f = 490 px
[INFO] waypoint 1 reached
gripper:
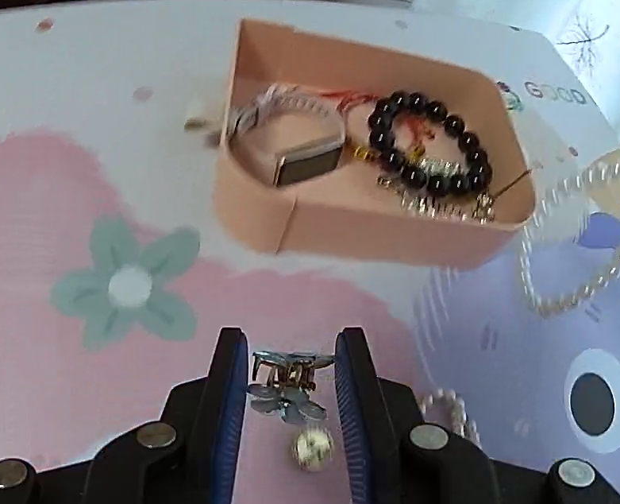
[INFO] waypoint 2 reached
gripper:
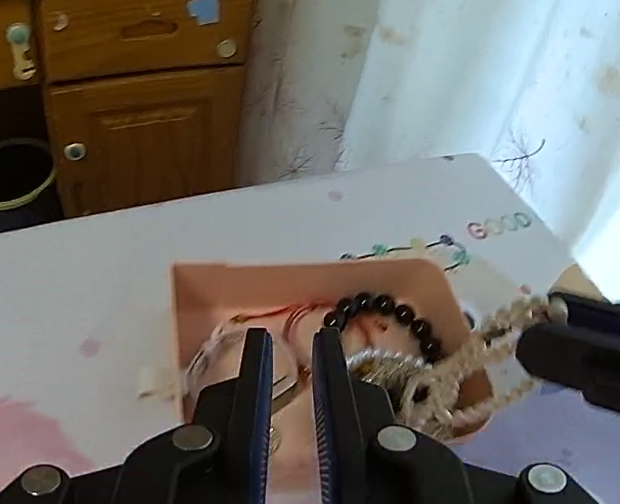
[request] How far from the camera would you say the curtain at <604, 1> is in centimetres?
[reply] 30.6
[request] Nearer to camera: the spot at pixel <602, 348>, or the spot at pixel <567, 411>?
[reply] spot at pixel <602, 348>
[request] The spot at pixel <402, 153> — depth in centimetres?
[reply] 54.8
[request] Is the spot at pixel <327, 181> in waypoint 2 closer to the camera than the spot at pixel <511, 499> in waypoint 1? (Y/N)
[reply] N
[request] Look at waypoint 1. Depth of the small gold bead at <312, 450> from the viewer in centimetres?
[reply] 20.7
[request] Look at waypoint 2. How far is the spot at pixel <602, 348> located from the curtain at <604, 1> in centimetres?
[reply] 33.9
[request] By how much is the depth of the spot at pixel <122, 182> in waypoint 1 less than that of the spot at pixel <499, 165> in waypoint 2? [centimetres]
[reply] 24.7
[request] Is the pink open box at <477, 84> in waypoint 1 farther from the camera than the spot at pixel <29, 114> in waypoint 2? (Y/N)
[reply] N
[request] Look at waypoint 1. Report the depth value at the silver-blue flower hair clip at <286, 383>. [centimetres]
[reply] 12.9
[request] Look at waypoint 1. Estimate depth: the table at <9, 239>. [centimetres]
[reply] 21.8
